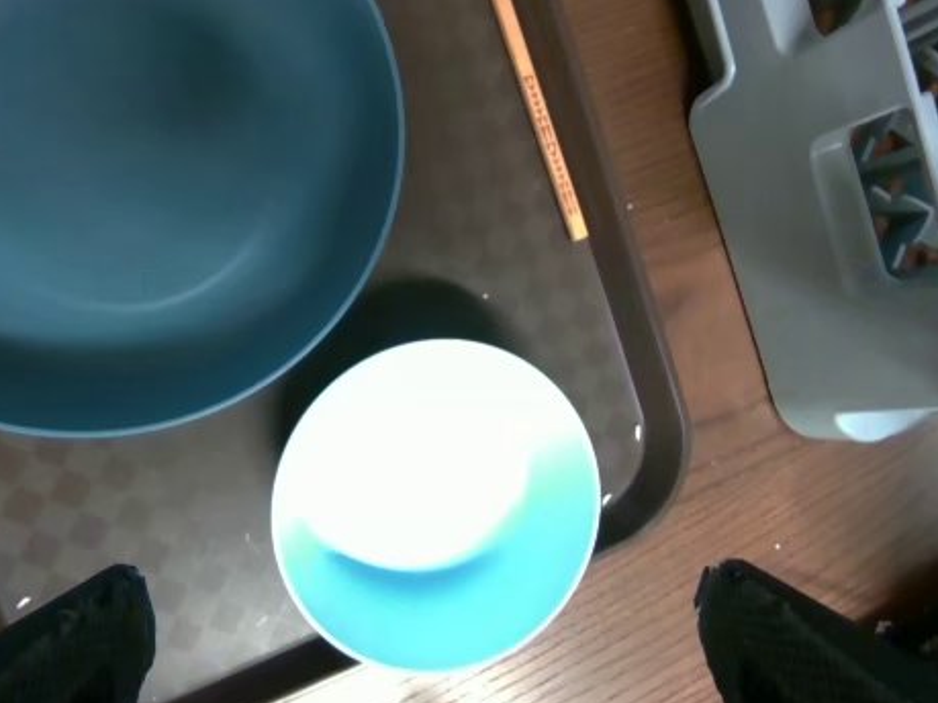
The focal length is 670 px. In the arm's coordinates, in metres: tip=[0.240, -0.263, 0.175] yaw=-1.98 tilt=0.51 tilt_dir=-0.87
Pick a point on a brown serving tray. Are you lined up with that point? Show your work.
Brown serving tray: at (29, 511)
Spot straight below the gripper: (316, 452)
Gap right in the image ~ -0.104 m
Gap up in the image ~ -0.023 m
Image right, in the arm's axes = (cos(yaw), sin(yaw)) = (cos(-1.98), sin(-1.98)) = (-0.398, -0.917)
Image up, in the arm's axes = (-sin(yaw), cos(yaw)) = (0.917, -0.398)
Move = gap right * image right + gap up * image up = -0.104 * (-0.398, -0.917) + (-0.023) * (0.917, -0.398) = (0.020, 0.105) m
Target = tip + move = (0.240, -0.263) + (0.020, 0.105) = (0.260, -0.158) m
Distance to move = sqrt(0.020**2 + 0.105**2) = 0.107 m
Lined up (within 0.02 m)? 0.107 >= 0.02, so no
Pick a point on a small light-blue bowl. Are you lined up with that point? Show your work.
Small light-blue bowl: at (428, 620)
Spot straight below the gripper: (316, 452)
Gap right in the image ~ 0.044 m
Gap up in the image ~ -0.067 m
Image right, in the arm's axes = (cos(yaw), sin(yaw)) = (cos(-1.98), sin(-1.98)) = (-0.398, -0.917)
Image up, in the arm's axes = (-sin(yaw), cos(yaw)) = (0.917, -0.398)
Move = gap right * image right + gap up * image up = 0.044 * (-0.398, -0.917) + (-0.067) * (0.917, -0.398) = (-0.079, -0.014) m
Target = tip + move = (0.240, -0.263) + (-0.079, -0.014) = (0.161, -0.277) m
Distance to move = sqrt((-0.079)**2 + (-0.014)**2) = 0.080 m
Lined up (within 0.02 m)? 0.080 >= 0.02, so no
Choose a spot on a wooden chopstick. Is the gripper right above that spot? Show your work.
Wooden chopstick: at (573, 217)
Spot straight below the gripper: (316, 452)
Gap right in the image ~ 0.111 m
Gap up in the image ~ 0.097 m
Image right, in the arm's axes = (cos(yaw), sin(yaw)) = (cos(-1.98), sin(-1.98)) = (-0.398, -0.917)
Image up, in the arm's axes = (-sin(yaw), cos(yaw)) = (0.917, -0.398)
Move = gap right * image right + gap up * image up = 0.111 * (-0.398, -0.917) + 0.097 * (0.917, -0.398) = (0.045, -0.140) m
Target = tip + move = (0.240, -0.263) + (0.045, -0.140) = (0.285, -0.403) m
Distance to move = sqrt(0.045**2 + (-0.140)**2) = 0.147 m
Lined up (within 0.02 m)? 0.147 >= 0.02, so no
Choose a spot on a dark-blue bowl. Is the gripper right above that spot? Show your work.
Dark-blue bowl: at (82, 174)
Spot straight below the gripper: (316, 452)
Gap right in the image ~ -0.086 m
Gap up in the image ~ 0.103 m
Image right, in the arm's axes = (cos(yaw), sin(yaw)) = (cos(-1.98), sin(-1.98)) = (-0.398, -0.917)
Image up, in the arm's axes = (-sin(yaw), cos(yaw)) = (0.917, -0.398)
Move = gap right * image right + gap up * image up = -0.086 * (-0.398, -0.917) + 0.103 * (0.917, -0.398) = (0.129, 0.038) m
Target = tip + move = (0.240, -0.263) + (0.129, 0.038) = (0.369, -0.225) m
Distance to move = sqrt(0.129**2 + 0.038**2) = 0.134 m
Lined up (within 0.02 m)? 0.134 >= 0.02, so no
